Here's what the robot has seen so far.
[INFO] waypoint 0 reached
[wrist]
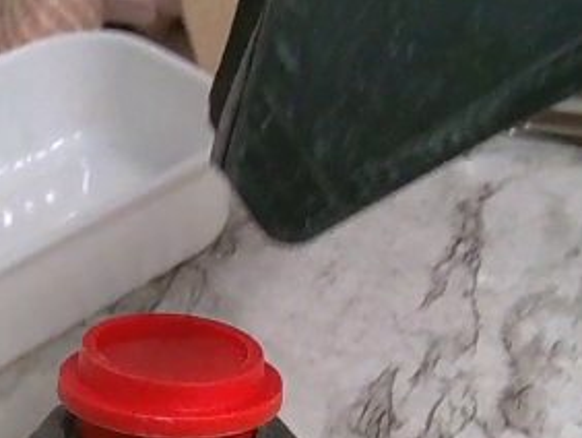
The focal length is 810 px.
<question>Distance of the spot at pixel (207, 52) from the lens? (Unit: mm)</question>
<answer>486 millimetres</answer>
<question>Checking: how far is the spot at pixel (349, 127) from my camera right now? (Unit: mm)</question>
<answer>91 millimetres</answer>
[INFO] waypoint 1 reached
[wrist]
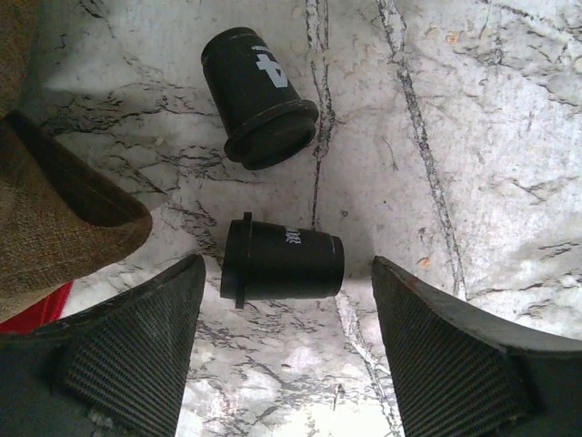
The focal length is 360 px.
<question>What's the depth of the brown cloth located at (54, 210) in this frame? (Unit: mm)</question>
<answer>113 millimetres</answer>
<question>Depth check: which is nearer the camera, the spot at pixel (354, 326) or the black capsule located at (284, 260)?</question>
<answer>The black capsule located at (284, 260)</answer>
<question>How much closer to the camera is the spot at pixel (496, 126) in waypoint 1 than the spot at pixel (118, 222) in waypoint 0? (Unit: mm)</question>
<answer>201 millimetres</answer>
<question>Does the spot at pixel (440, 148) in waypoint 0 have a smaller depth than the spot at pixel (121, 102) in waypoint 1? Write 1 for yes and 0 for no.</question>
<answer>1</answer>
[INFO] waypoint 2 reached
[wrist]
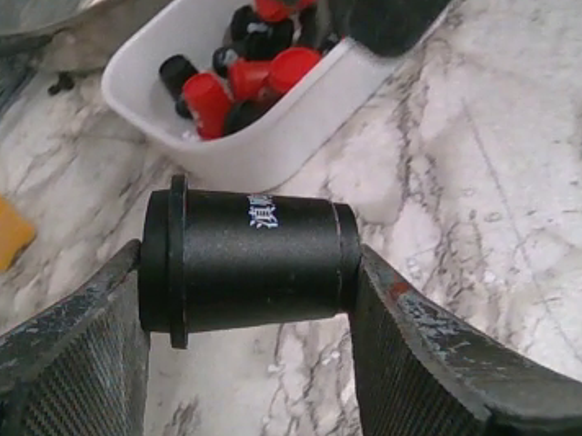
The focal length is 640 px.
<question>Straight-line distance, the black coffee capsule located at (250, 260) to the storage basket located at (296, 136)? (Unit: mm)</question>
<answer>264 millimetres</answer>
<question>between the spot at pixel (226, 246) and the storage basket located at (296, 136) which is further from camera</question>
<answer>The storage basket located at (296, 136)</answer>
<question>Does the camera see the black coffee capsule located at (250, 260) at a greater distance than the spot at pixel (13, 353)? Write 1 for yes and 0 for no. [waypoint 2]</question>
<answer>1</answer>
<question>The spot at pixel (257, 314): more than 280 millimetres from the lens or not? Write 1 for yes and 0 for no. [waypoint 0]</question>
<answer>1</answer>
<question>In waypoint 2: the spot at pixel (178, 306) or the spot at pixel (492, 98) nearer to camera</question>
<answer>The spot at pixel (178, 306)</answer>
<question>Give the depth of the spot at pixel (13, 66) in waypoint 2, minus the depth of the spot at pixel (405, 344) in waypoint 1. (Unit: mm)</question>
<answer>510 millimetres</answer>
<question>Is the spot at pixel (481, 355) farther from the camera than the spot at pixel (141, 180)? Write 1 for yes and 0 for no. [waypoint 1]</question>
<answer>0</answer>
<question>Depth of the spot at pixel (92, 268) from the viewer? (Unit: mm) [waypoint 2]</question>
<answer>424 millimetres</answer>
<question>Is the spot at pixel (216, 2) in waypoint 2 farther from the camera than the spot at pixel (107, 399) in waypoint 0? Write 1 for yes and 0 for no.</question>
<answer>1</answer>
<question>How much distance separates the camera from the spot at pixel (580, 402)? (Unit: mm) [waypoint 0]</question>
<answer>335 millimetres</answer>
